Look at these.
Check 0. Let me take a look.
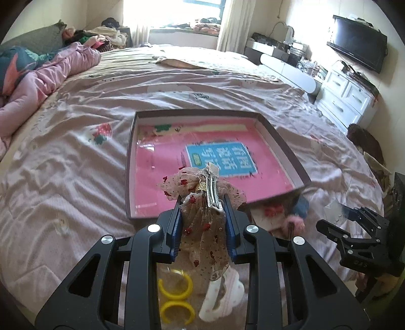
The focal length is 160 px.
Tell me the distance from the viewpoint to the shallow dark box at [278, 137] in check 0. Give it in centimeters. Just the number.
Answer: 32.2
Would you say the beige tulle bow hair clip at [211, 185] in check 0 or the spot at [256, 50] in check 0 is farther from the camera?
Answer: spot at [256, 50] in check 0
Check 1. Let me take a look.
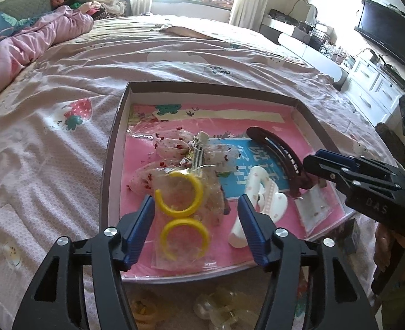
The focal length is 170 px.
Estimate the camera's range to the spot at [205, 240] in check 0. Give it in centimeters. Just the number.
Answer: 9.4
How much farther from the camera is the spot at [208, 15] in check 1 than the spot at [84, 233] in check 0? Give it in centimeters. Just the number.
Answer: 172.2
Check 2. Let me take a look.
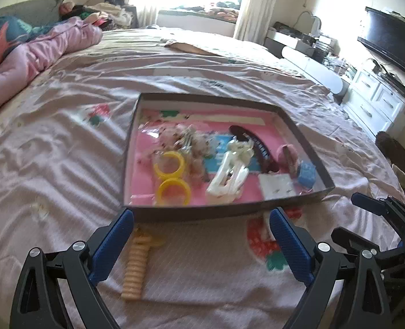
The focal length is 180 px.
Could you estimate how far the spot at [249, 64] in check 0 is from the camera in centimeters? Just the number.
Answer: 108.6
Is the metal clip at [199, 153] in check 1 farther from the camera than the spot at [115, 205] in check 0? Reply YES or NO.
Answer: NO
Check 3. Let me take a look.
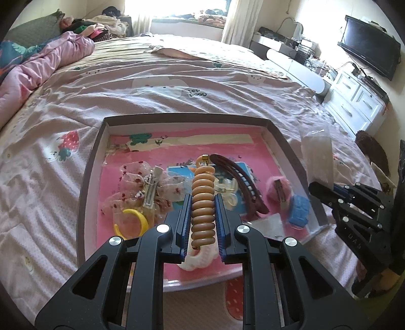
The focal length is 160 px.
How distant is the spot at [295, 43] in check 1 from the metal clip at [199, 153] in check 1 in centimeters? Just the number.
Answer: 215.8
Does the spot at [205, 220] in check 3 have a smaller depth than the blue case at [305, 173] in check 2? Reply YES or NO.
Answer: YES
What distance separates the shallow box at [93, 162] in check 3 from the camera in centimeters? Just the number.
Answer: 16.3
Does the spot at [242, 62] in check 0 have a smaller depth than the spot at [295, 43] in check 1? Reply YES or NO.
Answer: YES
